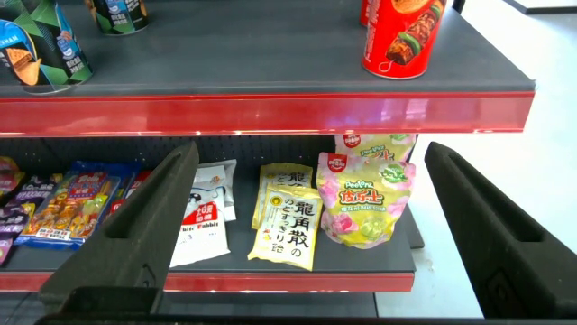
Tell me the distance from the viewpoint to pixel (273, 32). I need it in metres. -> ~0.400 m
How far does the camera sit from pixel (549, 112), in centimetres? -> ~174.8 cm
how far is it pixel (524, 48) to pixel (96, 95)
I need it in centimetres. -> ~293.2 cm
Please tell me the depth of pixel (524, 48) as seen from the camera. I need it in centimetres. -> ~225.1 cm
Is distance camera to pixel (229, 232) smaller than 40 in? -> Yes
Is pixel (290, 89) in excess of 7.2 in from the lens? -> Yes
